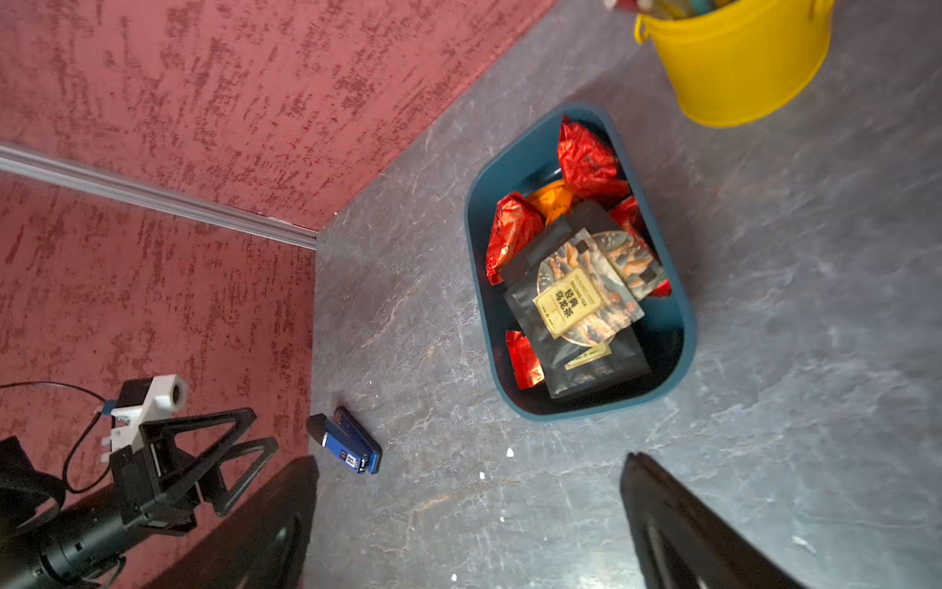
(1) How long is a straight line from the fingertips to the teal plastic storage box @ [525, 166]? Measure in m. No need to be exact. Leave out the unit.
Solution: 0.32
(2) On which side, left or right, of the fingers is the red packet @ [518, 219]?
Solution: right
(3) To aim at the yellow cup, where should the TCP go, across and up or down? Measure in m. No need to be exact. Leave out the unit. Count right and up as positive.
Solution: +0.17, +0.12
